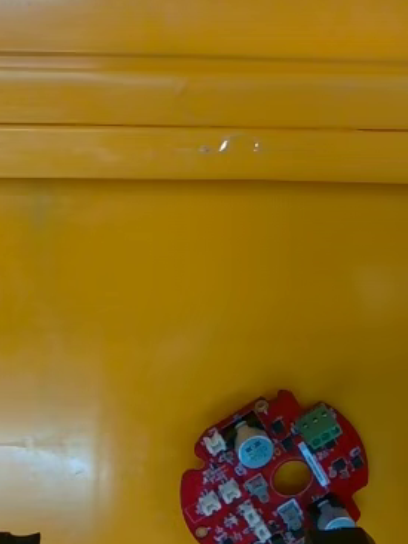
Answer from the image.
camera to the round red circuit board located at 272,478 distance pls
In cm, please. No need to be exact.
27
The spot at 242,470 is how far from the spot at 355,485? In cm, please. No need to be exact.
6
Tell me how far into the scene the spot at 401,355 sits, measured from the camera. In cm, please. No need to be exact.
27
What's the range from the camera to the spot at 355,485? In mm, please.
284
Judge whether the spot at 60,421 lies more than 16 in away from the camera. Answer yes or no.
No.
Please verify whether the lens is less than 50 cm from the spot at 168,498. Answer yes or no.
Yes.
